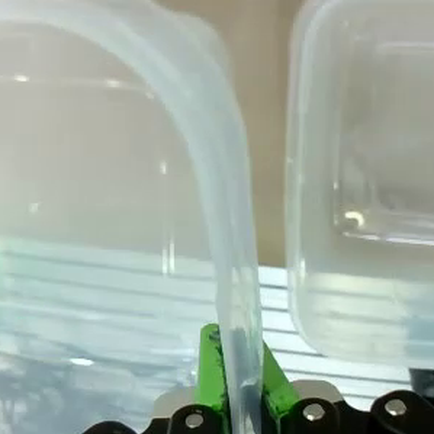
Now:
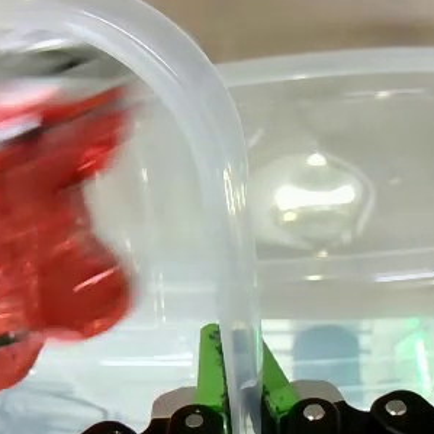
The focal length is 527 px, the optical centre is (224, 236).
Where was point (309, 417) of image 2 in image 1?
on the gripper
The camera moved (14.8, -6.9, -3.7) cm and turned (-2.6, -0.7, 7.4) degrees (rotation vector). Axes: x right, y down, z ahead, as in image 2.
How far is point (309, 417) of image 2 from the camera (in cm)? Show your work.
Same point in image 1: it moves with the camera, so can't triangulate
Depth by eye ≈ 10.6 cm
